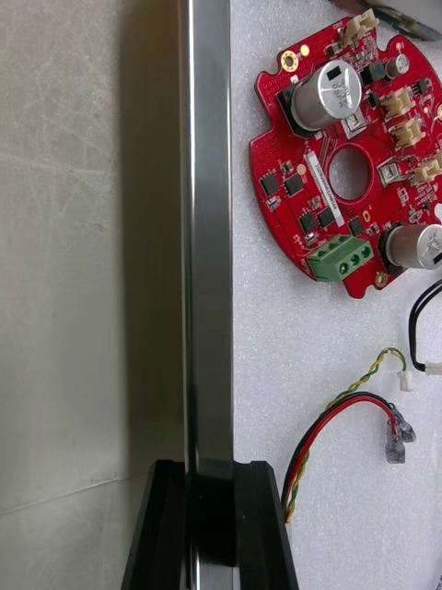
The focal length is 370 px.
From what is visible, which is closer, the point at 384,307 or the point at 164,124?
the point at 164,124

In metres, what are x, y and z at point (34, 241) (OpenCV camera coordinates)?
(-0.045, -0.013, 0.091)

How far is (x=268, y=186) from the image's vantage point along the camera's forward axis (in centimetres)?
11.7

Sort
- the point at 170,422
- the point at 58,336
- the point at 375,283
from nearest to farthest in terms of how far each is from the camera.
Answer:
the point at 58,336 → the point at 170,422 → the point at 375,283

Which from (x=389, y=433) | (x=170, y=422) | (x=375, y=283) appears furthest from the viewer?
(x=389, y=433)

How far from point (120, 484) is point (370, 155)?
140mm

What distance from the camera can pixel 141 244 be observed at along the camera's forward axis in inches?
4.21

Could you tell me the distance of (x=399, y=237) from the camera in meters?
0.131

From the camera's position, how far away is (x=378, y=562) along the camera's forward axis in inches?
6.73

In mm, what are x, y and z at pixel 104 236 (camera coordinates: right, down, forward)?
(-30, -16, 102)

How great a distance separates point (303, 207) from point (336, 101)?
0.107ft

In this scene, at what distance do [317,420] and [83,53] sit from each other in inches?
5.67

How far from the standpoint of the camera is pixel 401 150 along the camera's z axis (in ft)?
0.445

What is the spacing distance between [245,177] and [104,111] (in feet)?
0.154

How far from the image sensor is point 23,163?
0.294 ft

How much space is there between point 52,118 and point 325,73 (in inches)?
3.07

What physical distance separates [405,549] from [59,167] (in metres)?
0.228

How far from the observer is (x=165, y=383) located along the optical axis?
0.115 meters

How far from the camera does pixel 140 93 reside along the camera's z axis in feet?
0.338

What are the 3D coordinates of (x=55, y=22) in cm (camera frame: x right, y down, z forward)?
(-4.0, -6.9, 9.1)

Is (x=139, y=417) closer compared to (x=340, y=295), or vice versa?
(x=139, y=417)

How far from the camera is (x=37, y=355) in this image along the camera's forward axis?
3.70 inches

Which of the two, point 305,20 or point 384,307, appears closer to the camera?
point 305,20
